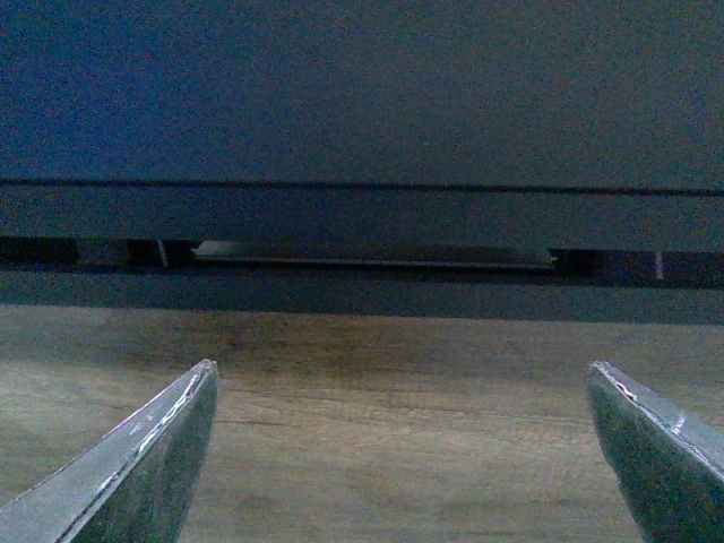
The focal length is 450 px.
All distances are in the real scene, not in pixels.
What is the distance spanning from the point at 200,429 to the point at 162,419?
14 millimetres

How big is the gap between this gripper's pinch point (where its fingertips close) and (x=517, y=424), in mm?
382

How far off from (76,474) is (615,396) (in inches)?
3.75

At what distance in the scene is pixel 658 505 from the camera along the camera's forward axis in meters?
0.079

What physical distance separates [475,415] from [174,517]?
1.294 feet

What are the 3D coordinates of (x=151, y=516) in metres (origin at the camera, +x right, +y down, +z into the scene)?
(-0.035, 0.040, 0.074)

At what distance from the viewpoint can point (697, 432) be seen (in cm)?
7.4

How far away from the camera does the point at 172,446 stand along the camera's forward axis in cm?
7.9

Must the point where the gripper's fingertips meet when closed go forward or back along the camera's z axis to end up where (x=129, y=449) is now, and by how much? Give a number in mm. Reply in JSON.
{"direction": "back", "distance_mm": 30}

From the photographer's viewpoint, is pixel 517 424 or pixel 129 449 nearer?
pixel 129 449

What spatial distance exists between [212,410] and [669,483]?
8.7 cm

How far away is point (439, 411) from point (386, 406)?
52 millimetres

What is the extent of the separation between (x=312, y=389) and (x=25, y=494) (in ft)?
1.300

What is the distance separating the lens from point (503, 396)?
435mm

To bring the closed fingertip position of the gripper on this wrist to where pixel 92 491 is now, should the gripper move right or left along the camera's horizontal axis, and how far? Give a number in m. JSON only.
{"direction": "left", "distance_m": 0.046}

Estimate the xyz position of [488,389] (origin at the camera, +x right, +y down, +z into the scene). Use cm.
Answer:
(12.3, 10.9, 43.6)

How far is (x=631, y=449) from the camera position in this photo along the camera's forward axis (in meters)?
0.085

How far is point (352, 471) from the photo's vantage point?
1.533 feet

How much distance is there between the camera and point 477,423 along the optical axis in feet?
1.435

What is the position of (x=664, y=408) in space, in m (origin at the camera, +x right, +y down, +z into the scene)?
(0.054, 0.024, 0.080)

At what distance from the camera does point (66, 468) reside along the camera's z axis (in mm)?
67

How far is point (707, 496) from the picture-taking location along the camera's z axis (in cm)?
6.9

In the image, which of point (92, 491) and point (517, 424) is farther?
point (517, 424)
